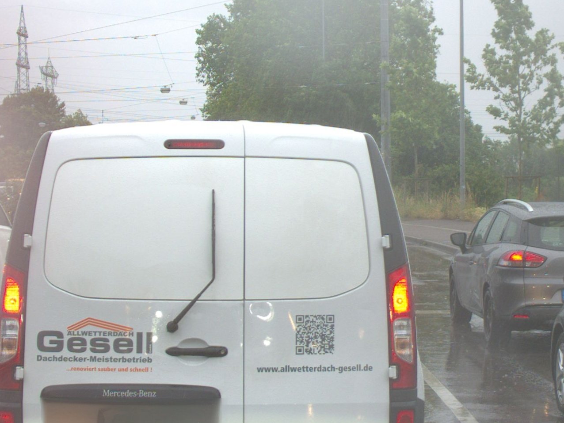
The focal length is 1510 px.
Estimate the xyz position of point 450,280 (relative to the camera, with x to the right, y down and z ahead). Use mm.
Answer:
(652, 264, 5846)

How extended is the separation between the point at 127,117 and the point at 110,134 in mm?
115

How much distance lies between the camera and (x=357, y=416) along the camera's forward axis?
228 inches

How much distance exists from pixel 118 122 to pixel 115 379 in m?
0.98

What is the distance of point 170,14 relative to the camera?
572 cm

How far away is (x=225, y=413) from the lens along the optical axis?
5733mm

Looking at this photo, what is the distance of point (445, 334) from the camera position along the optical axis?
19.2 feet

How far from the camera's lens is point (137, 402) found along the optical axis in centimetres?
574

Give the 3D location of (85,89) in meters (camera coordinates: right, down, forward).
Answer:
(-0.75, -0.46, 5.77)

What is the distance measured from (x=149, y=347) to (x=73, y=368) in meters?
0.31

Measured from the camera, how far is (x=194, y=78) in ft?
18.9

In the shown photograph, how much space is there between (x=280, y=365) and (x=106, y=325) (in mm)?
683

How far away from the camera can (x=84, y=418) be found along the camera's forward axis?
578 centimetres

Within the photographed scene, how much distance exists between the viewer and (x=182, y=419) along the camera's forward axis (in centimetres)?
574

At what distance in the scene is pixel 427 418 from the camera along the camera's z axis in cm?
581

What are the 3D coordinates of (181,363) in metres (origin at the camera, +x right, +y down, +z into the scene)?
(-0.38, 0.57, 5.75)

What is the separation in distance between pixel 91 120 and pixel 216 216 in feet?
1.97

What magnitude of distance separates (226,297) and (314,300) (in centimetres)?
33
